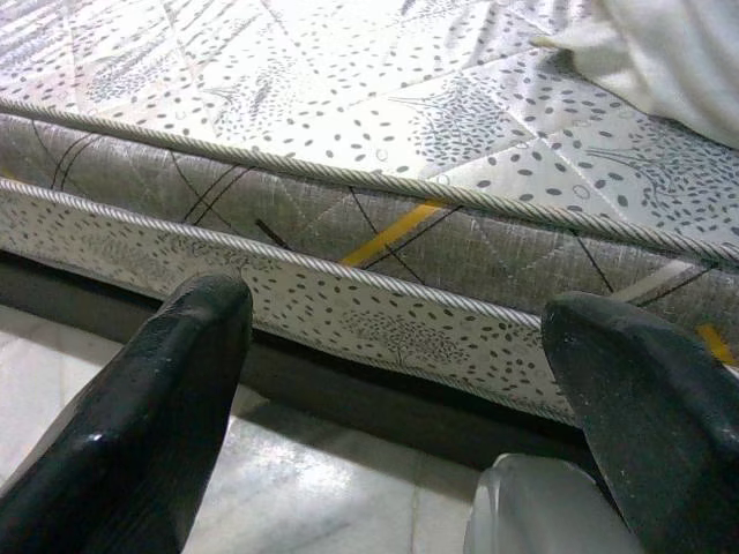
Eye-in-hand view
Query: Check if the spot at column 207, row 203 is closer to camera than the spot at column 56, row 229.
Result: yes
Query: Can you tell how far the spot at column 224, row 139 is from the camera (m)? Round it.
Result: ~0.35 m
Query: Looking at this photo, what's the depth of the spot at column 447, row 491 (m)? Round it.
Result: ~0.56 m
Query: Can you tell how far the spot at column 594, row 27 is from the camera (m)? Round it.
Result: ~0.33 m
